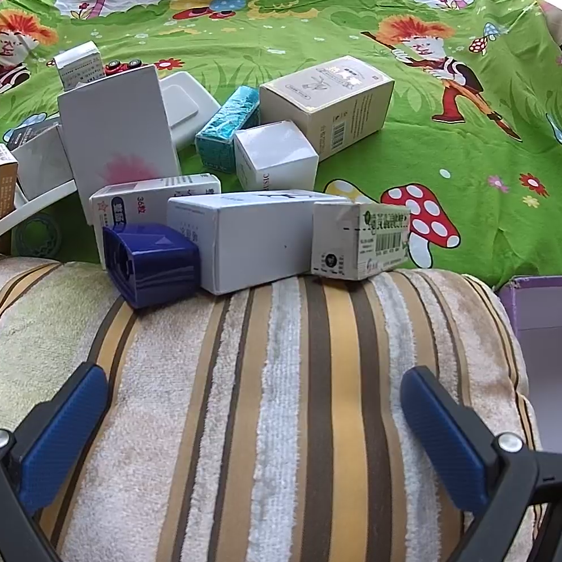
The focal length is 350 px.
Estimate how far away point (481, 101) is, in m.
0.31
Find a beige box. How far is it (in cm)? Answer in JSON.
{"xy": [338, 103], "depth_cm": 21.1}
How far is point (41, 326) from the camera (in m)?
0.11
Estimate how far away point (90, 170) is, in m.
0.19
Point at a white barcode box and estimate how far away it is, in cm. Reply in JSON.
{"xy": [357, 241], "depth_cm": 14.0}
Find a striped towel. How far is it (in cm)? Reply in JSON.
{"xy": [253, 491], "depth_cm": 7.4}
